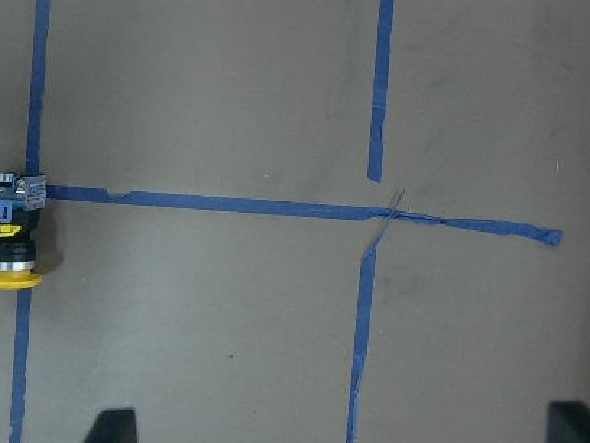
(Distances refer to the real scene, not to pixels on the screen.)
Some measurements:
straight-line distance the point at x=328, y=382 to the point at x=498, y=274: 14 centimeters
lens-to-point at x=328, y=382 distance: 49 centimeters
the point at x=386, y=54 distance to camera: 47 centimeters
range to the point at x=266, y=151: 47 centimeters
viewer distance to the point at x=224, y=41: 47 centimeters
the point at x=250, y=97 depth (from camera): 47 centimeters
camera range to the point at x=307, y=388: 49 centimeters
